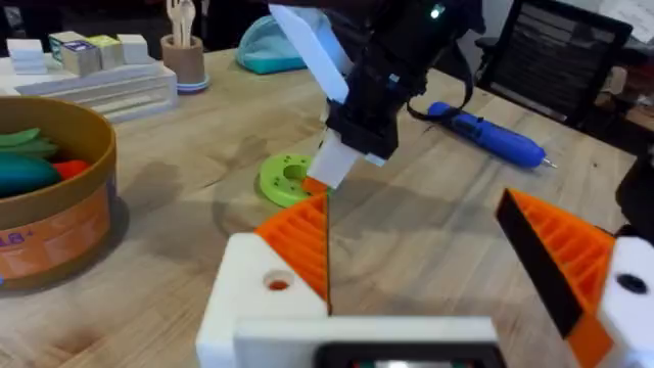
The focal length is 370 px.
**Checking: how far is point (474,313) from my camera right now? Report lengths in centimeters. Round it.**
36cm.

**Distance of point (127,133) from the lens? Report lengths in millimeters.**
It's about 463mm away.

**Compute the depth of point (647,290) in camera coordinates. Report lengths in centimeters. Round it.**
About 10cm.

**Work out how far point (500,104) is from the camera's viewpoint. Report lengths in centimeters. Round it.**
Its depth is about 85cm.

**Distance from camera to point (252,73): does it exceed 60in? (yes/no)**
no

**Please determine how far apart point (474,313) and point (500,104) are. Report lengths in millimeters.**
Straight line: 632mm.

